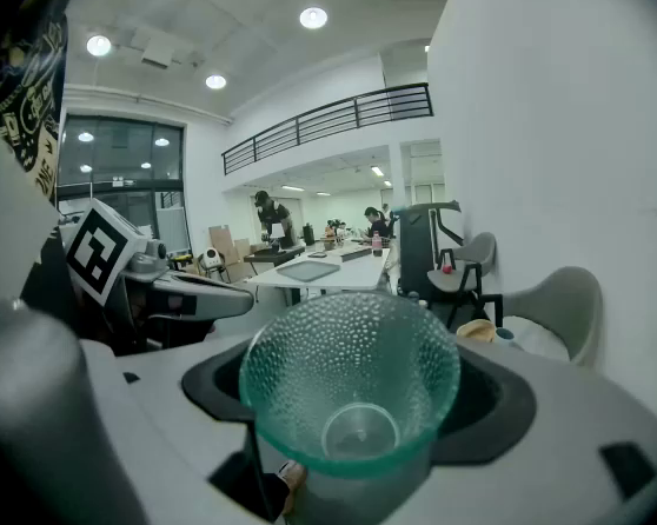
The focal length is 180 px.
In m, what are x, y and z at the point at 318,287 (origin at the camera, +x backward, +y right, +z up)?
(-0.755, -0.043, -0.107)

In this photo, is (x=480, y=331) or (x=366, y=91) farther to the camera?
(x=366, y=91)

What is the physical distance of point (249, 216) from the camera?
6.237 m

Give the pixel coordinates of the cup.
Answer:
(350, 381)

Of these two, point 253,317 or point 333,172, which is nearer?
point 253,317

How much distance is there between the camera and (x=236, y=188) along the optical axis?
17.633 feet

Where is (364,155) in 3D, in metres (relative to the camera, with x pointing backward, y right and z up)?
(-3.700, 0.801, 2.504)

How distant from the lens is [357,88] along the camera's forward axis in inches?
112.17

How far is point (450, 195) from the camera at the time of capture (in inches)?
88.63

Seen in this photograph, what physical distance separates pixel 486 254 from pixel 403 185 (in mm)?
2337

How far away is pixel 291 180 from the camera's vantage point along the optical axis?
5.418m

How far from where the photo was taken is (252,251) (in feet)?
20.557

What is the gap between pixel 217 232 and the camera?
5028 mm

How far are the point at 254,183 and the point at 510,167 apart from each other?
5.914m

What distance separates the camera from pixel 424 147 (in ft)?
9.764

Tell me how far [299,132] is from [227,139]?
10.261ft

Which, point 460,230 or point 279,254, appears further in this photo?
point 279,254

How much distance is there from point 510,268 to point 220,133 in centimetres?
759.5
